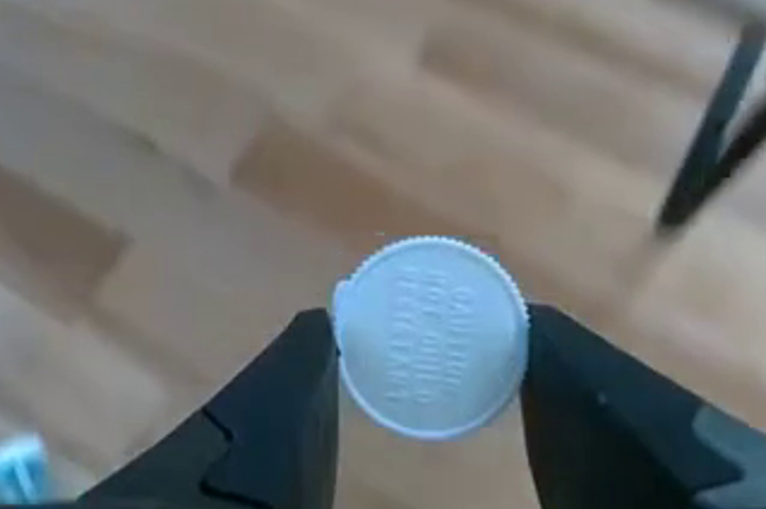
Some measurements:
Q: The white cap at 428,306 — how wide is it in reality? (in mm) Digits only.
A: 24
